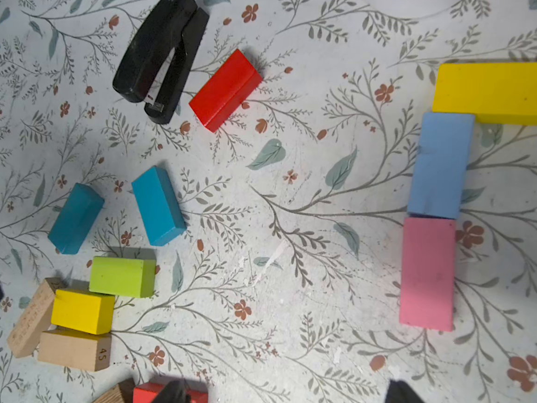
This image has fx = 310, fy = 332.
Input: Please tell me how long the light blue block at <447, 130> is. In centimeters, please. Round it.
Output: 6 cm
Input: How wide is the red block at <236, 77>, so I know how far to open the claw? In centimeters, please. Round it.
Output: 3 cm
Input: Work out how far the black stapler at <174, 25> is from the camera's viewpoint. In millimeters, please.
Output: 264 mm
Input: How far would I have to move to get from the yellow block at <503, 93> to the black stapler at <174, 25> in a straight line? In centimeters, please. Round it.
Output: 25 cm
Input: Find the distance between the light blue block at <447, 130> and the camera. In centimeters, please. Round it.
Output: 19 cm
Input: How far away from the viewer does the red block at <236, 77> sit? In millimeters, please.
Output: 253 mm
